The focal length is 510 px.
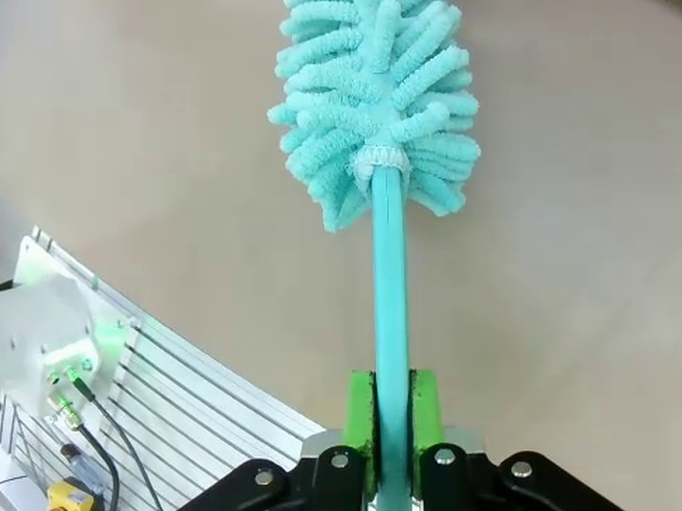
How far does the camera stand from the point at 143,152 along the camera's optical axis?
43.2cm

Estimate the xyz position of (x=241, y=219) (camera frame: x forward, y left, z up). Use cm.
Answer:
(39.8, 7.9, 2.8)

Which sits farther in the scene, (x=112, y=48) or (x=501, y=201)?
(x=112, y=48)

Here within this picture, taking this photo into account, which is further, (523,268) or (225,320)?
(225,320)

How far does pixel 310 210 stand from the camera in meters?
0.376

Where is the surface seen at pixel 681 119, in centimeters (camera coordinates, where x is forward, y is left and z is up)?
(27.4, -22.2, 9.0)

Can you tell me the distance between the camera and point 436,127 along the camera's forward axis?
0.151 meters

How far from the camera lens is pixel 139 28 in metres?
0.429

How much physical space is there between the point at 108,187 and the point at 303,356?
0.814 feet

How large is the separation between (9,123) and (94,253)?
0.746ft

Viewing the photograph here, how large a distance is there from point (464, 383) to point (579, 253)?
0.391 feet

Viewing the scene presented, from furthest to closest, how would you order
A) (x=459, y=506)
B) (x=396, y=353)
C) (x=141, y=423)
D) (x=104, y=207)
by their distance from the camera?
1. (x=141, y=423)
2. (x=104, y=207)
3. (x=396, y=353)
4. (x=459, y=506)

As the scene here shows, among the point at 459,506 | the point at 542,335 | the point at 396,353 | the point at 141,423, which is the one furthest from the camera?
the point at 141,423

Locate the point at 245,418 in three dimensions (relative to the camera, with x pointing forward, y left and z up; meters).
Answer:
(0.532, 0.105, -0.177)

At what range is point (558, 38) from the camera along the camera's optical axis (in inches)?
11.84

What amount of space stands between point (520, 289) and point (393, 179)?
209mm

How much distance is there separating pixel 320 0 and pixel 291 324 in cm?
26.7

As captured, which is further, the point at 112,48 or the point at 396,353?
the point at 112,48

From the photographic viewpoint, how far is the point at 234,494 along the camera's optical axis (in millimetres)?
91

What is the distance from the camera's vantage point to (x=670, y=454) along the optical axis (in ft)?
0.946

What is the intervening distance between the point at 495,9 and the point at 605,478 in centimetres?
34.1

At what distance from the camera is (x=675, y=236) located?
28.2cm

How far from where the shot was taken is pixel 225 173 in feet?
1.316
